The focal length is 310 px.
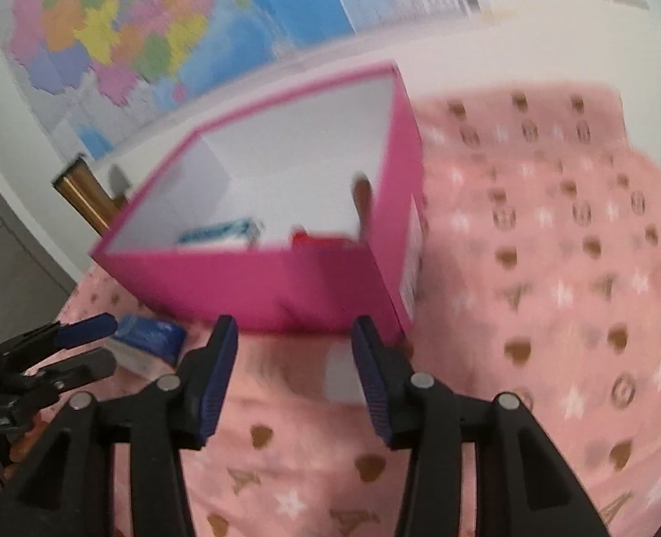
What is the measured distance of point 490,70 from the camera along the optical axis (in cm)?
26.1

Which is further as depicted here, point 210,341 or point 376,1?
point 376,1

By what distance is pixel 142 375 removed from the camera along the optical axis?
22.2cm

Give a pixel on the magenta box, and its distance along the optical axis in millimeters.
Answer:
[255, 284], 173 millimeters

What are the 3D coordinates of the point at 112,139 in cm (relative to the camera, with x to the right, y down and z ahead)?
(-44.0, -26.0, 46.5)

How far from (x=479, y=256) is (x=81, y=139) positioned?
78.0cm

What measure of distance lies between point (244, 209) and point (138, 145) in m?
0.310

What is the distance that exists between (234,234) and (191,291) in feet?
0.384

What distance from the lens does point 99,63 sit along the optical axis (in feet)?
1.069

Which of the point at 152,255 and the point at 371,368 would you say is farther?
the point at 152,255

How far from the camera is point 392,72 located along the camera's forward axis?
25.9cm

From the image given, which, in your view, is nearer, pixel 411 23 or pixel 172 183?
pixel 411 23

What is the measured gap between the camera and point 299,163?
1.283ft

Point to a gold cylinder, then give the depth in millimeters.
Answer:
[86,194], 423 millimeters

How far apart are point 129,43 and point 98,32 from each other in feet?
0.281

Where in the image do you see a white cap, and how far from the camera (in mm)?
(340, 377), 170 mm

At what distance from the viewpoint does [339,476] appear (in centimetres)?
15.2

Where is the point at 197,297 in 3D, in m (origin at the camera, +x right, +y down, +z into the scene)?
(-0.102, 0.024, 0.220)

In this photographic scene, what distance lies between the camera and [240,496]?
154mm

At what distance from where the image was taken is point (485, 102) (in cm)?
27.4
